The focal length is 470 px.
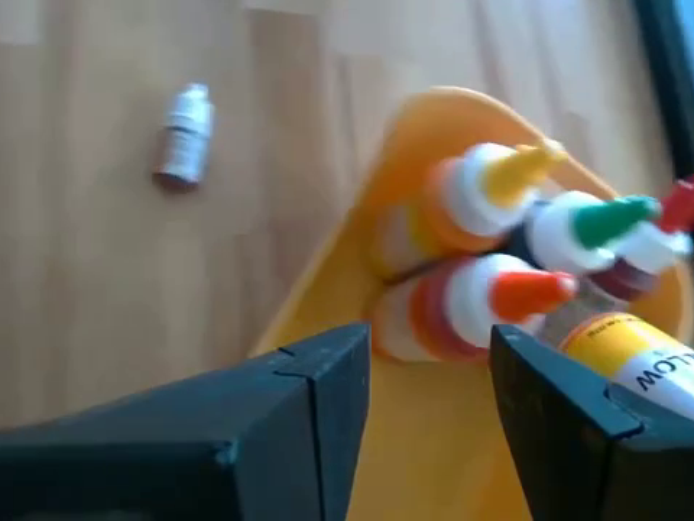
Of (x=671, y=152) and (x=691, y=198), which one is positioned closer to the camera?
(x=691, y=198)

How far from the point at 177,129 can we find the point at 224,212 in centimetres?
4.0

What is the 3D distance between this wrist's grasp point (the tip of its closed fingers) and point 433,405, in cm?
12.0

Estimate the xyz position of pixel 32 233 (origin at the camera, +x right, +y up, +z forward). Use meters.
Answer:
(-0.124, 0.011, 0.198)

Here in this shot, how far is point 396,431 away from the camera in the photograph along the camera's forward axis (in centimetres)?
21.0

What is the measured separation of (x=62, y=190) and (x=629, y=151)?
321 millimetres

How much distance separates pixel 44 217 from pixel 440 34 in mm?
224

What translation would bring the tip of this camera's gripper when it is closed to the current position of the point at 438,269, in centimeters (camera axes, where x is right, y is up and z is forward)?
(1.0, 1.5, 4.8)

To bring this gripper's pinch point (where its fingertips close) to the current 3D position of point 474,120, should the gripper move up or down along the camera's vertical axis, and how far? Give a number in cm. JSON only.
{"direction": "up", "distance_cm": 7.0}

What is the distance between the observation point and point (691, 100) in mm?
297

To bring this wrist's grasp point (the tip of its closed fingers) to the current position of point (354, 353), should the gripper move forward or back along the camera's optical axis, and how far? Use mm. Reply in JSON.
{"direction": "back", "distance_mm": 18}

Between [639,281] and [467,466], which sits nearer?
[639,281]

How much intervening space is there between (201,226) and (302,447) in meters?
0.172

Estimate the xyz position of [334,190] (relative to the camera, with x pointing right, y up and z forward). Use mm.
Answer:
(-5, 35, 235)

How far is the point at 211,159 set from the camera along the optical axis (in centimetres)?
22.2

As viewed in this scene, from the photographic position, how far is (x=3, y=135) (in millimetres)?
202

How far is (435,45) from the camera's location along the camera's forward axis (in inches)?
10.59

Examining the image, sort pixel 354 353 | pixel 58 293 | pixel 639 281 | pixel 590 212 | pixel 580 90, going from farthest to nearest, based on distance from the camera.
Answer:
pixel 580 90 → pixel 58 293 → pixel 639 281 → pixel 590 212 → pixel 354 353

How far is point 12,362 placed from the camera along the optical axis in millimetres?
187

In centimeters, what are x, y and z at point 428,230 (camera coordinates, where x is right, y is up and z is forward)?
(2.8, 1.0, 15.6)

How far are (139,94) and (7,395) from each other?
0.133 metres

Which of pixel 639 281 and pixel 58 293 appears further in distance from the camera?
pixel 58 293

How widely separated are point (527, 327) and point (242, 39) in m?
0.198

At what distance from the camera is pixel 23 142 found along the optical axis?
204 mm

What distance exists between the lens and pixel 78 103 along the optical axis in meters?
0.212

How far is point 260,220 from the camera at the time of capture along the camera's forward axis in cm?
22.2

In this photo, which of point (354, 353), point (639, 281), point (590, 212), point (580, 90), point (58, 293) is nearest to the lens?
point (354, 353)
